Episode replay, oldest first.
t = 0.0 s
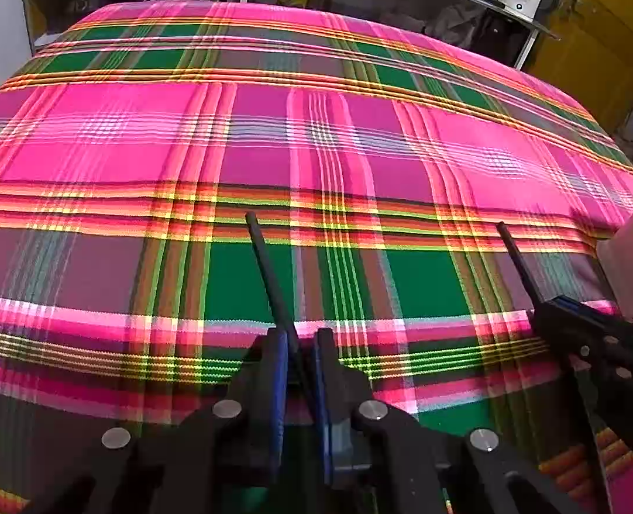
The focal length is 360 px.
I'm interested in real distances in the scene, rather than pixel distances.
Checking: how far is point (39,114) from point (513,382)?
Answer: roughly 31.4 cm
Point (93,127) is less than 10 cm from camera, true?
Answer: No
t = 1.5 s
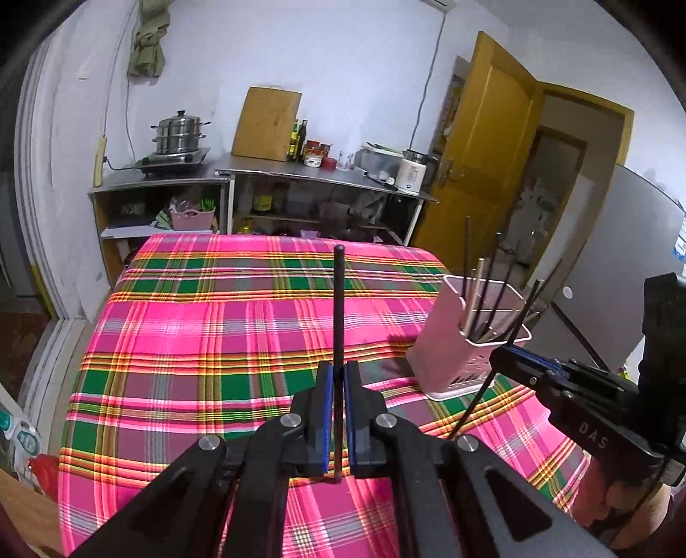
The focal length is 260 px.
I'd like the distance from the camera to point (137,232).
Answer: About 99.3 cm.
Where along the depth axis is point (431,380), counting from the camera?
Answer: Point (431,380) sits about 33.2 cm away.
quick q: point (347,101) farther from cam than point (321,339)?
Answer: Yes
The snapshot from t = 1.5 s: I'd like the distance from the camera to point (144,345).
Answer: Somewhere near 27.8 cm.
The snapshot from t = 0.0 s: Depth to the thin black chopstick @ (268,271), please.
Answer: Roughly 14.6 cm from the viewpoint.
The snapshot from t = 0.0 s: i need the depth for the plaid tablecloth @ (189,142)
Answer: 18.0 cm from the camera.
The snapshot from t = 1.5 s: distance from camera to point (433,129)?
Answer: About 152.7 cm from the camera.
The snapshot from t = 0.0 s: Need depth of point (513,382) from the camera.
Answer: Roughly 13.8 cm from the viewpoint.
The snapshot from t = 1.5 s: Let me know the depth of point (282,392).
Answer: I'd say 29.3 cm.
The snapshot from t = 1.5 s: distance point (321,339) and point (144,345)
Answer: 25.5 cm or so.
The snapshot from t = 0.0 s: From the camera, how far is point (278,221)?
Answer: Somewhere near 16.2 cm.
